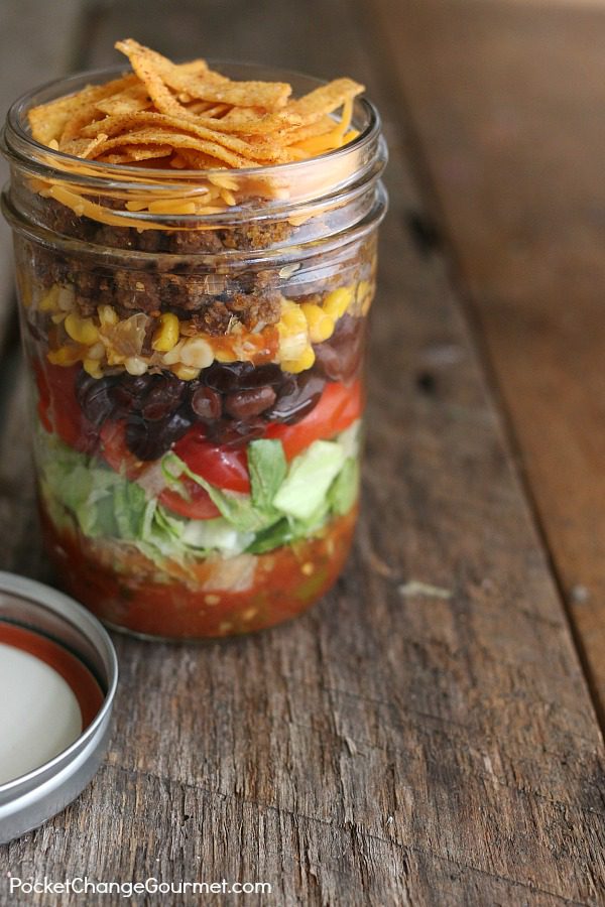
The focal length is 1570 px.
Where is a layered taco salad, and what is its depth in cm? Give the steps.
Position in the image: (195, 346)
Edge pixels: (187, 63), (203, 636)
Apparent size = sqrt((203 - 187)^2 + (636 - 63)^2) = 573 px
Real size: about 13.0 cm
Depth = focal length * real size / apparent size = 1570 * 13.0 / 573 = 35.6 cm
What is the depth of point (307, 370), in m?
0.359
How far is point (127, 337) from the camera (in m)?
0.345
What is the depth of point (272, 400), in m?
0.356
